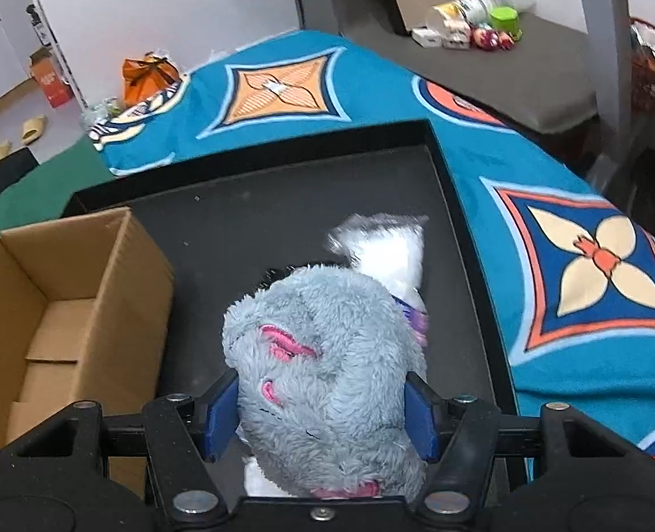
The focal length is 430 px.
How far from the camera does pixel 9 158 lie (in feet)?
3.388

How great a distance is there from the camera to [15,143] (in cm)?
156.3

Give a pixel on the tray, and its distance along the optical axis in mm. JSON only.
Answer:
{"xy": [254, 218], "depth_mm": 388}

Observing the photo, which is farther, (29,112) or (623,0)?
(29,112)

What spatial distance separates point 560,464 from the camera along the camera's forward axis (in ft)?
0.202

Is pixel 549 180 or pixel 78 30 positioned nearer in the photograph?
pixel 549 180

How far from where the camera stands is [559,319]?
11.16 inches

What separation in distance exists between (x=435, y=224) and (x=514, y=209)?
72mm

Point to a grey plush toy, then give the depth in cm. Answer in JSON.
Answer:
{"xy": [328, 345], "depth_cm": 12.6}

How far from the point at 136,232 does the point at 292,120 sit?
0.262m

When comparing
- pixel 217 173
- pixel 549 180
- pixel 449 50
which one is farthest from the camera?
pixel 449 50

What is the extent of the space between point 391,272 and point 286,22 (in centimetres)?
160.8

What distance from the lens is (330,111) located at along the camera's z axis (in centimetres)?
48.1

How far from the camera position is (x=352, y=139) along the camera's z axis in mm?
404

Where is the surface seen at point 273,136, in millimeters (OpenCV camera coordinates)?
(-61, -147, 470)

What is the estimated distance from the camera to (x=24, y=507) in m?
0.044

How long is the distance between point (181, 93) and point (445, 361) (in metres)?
0.525

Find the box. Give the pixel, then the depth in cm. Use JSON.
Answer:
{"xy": [53, 310], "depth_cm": 34.2}

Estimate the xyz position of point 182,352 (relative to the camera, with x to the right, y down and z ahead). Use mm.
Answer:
(-112, 67, 314)

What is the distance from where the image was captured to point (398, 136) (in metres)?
0.403
